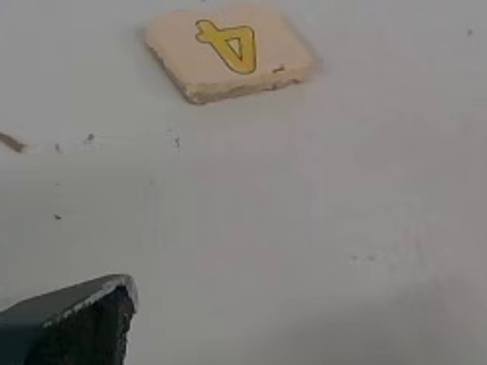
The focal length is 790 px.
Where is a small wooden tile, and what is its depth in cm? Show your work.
Pixel: (233, 50)
Endpoints: (162, 63), (297, 35)
Apparent span = √((297 − 162)² + (63 − 35)²) = 138 px
Actual span ≈ 3.6 cm
Depth = focal length × actual span / apparent span = 790 × 3.6 / 138 = 20.6 cm
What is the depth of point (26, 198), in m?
0.154
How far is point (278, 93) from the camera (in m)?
0.195
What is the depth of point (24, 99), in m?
0.172
